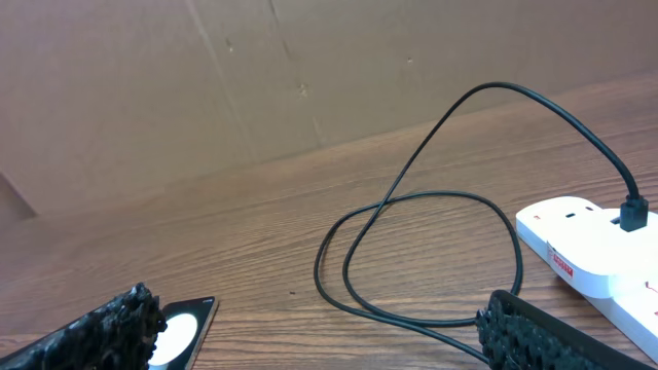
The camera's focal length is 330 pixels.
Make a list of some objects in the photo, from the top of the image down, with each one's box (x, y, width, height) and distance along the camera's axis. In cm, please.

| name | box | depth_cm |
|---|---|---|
| white power strip | [516, 196, 142, 167] | 20.6 |
| black and white device | [148, 297, 70, 73] | 34.8 |

